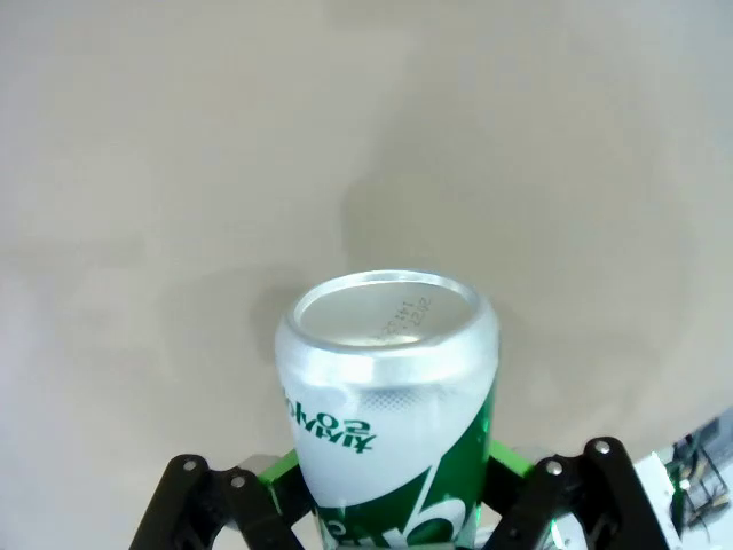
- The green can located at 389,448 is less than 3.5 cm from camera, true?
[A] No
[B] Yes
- A
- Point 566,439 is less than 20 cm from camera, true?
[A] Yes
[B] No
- B
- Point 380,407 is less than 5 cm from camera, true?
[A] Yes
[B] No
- B
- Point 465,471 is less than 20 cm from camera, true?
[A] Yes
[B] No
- A
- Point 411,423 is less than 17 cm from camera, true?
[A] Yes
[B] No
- A
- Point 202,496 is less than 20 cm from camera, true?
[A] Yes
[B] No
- A
